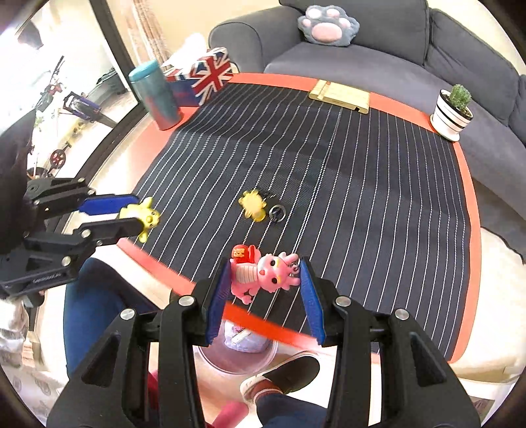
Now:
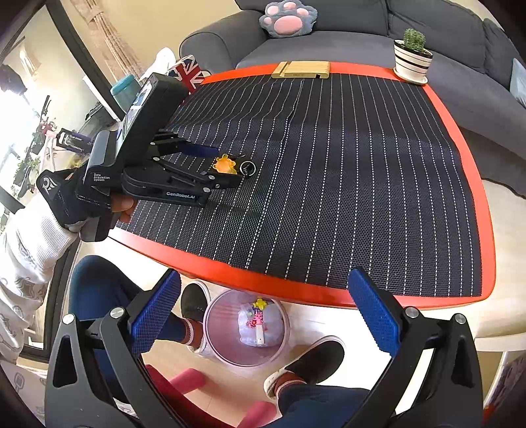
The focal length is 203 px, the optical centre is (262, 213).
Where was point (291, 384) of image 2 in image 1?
[269, 392]
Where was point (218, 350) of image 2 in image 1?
[206, 354]
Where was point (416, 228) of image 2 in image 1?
[416, 302]
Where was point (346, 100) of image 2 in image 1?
[382, 149]
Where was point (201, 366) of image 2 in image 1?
hidden
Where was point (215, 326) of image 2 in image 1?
hidden
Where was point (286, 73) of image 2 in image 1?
[325, 96]
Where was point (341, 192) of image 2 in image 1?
[362, 259]
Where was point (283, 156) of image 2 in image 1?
[314, 206]
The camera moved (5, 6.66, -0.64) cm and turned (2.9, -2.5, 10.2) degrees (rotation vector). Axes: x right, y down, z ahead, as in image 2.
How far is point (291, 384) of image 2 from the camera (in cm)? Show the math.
Match in image 1: (269, 392)
Lens distortion: too large to triangulate
Estimated depth ≈ 35.4 cm
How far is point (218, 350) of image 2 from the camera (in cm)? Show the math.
Match in image 1: (206, 354)
Lens distortion: too large to triangulate
Estimated depth ≈ 40.4 cm
